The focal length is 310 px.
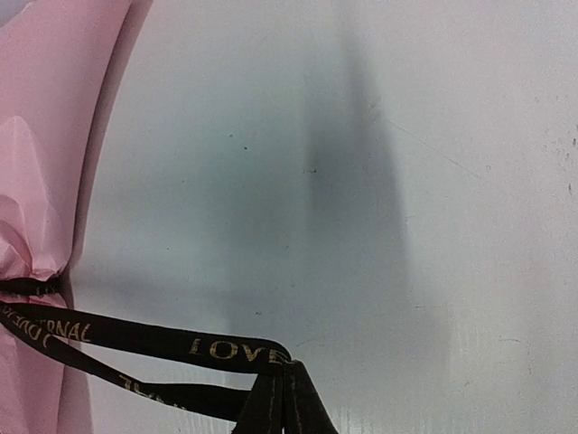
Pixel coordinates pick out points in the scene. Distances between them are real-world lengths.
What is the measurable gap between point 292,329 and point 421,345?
2.55 inches

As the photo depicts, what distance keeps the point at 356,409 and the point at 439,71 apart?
0.193 meters

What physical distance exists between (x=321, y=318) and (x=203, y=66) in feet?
0.581

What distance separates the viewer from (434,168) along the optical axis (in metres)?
0.147

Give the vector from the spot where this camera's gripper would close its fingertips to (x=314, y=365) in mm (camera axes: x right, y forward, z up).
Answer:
(14, 48, -22)

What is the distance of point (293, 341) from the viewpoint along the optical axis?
0.146 meters

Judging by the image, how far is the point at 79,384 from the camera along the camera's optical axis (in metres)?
0.168

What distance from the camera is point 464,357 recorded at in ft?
0.412

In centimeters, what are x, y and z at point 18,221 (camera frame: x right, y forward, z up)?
(-16.5, 14.6, -0.3)

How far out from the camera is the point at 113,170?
193mm

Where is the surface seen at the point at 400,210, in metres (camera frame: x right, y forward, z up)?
(0.059, 0.148, 0.004)

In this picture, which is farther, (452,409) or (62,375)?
(62,375)

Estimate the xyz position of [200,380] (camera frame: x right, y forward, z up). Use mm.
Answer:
(-45, 150, -89)

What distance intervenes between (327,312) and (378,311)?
0.025m

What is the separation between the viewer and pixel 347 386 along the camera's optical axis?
0.136 metres

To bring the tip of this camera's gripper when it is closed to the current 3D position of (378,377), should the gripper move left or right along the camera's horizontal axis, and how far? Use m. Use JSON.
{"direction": "right", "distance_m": 0.045}

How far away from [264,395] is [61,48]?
230 mm

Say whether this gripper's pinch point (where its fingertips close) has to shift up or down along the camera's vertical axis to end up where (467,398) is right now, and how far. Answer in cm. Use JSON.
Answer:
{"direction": "down", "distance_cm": 4.0}

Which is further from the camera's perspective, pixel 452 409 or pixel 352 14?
pixel 352 14

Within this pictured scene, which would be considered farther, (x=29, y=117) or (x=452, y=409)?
(x=29, y=117)

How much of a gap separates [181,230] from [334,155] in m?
0.095

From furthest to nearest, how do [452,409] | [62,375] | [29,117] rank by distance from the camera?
[62,375], [29,117], [452,409]

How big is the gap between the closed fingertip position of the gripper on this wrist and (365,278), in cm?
6.7

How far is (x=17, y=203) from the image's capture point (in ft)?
0.476

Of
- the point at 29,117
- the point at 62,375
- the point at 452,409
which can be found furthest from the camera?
the point at 62,375

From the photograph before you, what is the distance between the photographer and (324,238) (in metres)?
0.153

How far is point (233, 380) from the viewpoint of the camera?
0.478ft
